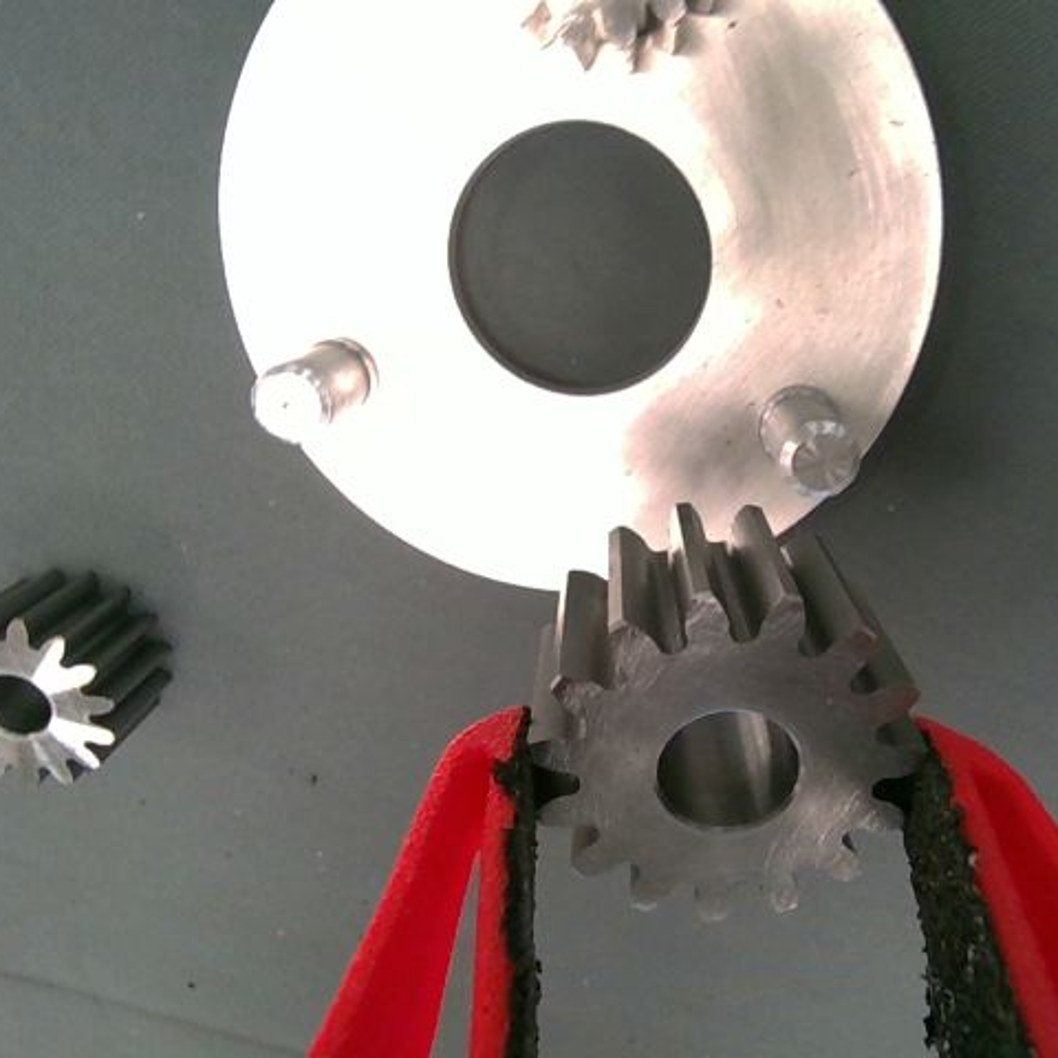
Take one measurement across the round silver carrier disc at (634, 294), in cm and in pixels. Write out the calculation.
Actual size ≈ 13.2 cm
Opposite edges: (232, 294), (933, 294)
Size in the image = 933 − 232 = 701 px
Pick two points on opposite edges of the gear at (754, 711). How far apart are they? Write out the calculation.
Actual size ≈ 3.8 cm
Opposite edges: (536, 711), (909, 711)
Size in the image = 909 − 536 = 373 px
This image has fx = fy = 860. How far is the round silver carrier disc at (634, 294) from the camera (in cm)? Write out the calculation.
Distance = focal length × actual size ÷ size in the image = 860 × 13.2 ÷ 701 = 16.2 cm
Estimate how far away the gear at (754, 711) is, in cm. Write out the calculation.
Distance = focal length × actual size ÷ size in the image = 860 × 3.8 ÷ 373 = 8.8 cm
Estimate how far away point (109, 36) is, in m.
0.15
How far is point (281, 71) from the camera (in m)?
0.15
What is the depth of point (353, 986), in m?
0.06
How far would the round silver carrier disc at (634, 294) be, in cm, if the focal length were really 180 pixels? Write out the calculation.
Distance = focal length × actual size ÷ size in the image = 180 × 13.2 ÷ 701 = 3.4 cm
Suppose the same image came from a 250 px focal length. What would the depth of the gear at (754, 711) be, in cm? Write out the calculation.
Distance = focal length × actual size ÷ size in the image = 250 × 3.8 ÷ 373 = 2.5 cm
